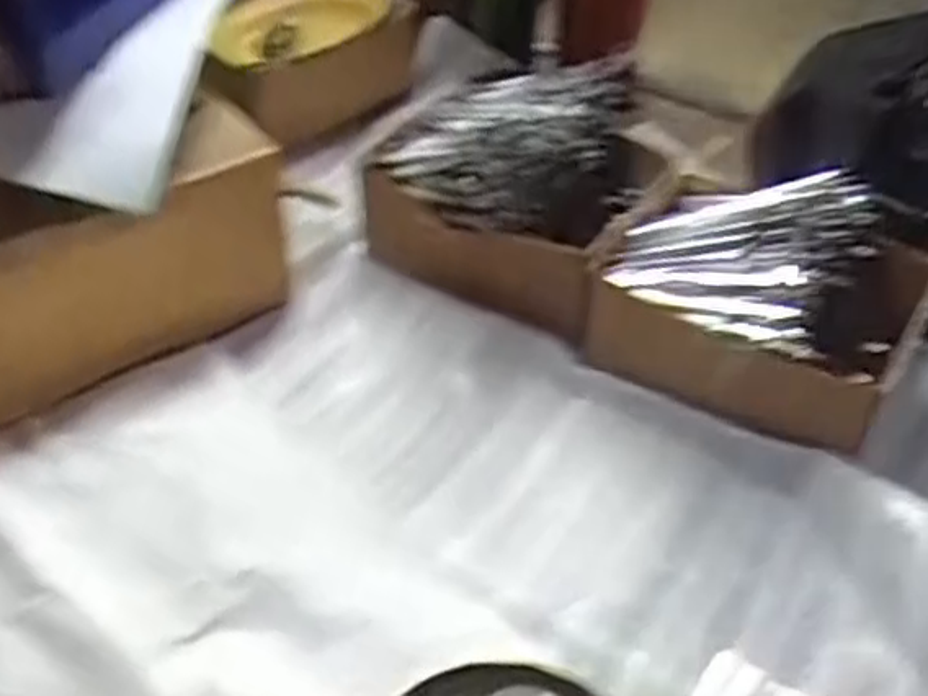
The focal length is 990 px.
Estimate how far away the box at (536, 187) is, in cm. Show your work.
Edges: (363, 189), (674, 189)
Physical span ≈ 18.4 cm
Apparent span = 674 - 363 = 311 px
Distance from the camera = focal length * physical span / apparent span = 990 * 18.4 / 311 = 58.6 cm
